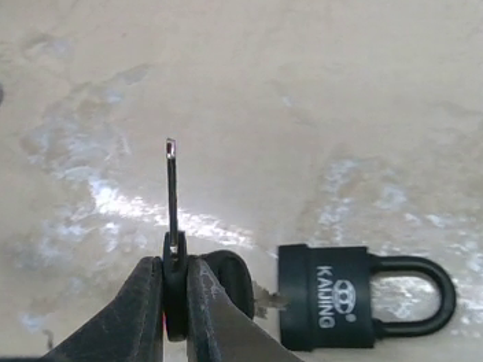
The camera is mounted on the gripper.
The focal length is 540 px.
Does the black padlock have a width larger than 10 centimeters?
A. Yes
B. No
B

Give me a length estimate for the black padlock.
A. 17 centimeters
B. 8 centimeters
B

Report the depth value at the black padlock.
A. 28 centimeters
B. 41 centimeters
A

